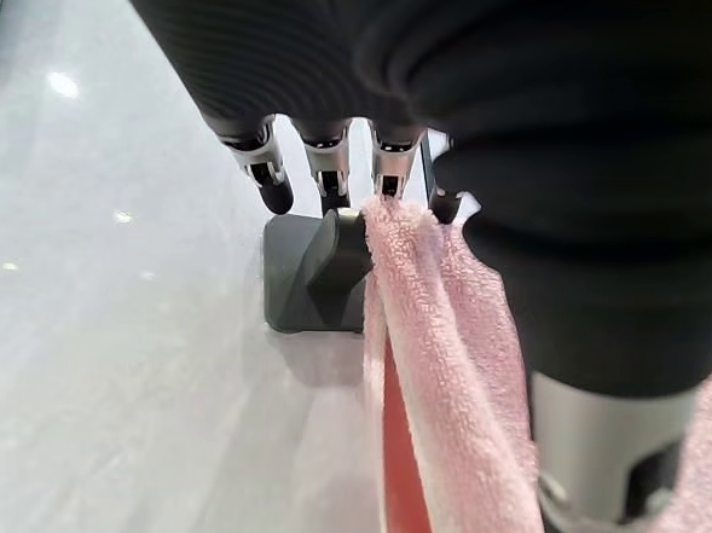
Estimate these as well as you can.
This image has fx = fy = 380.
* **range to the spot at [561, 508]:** 2.7 inches
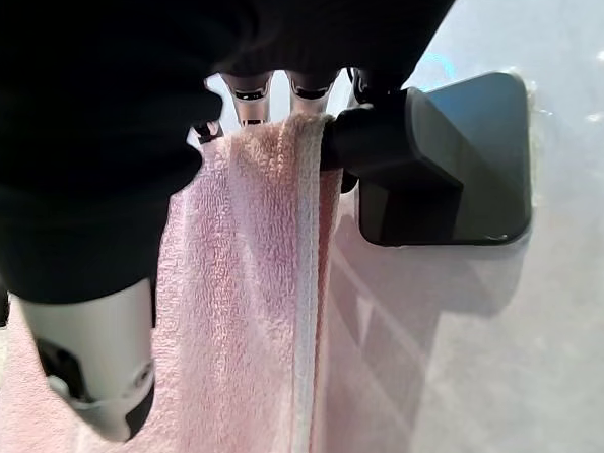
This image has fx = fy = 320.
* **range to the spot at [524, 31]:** 5.1 inches
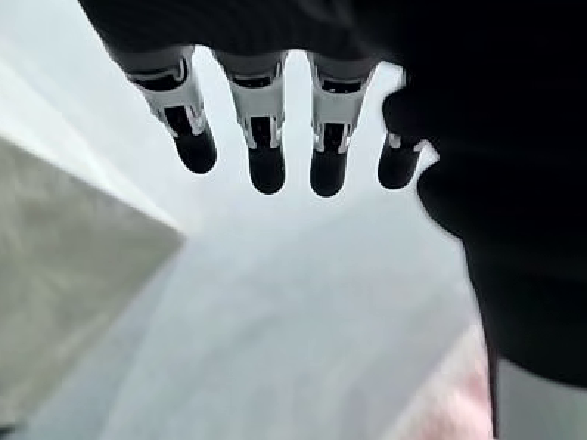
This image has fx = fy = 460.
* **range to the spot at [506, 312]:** 2.4 inches
